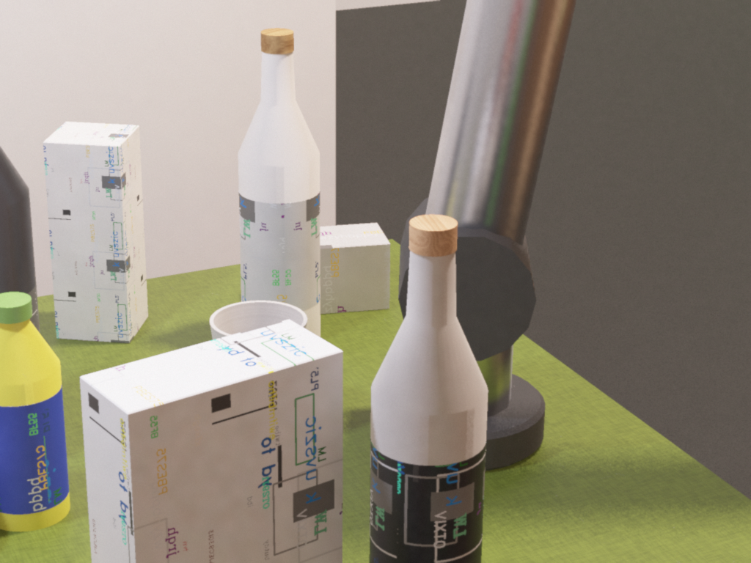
Which is the more distant of the box @ 96,231 and the bottle @ 428,419?
=> The box is further.
The surface at 166,551: more than 1.5 m from the lens or not? (yes/no)
=> no
The surface at 426,248 or the surface at 548,344, which one's closer?
=> The closer one is the surface at 426,248.
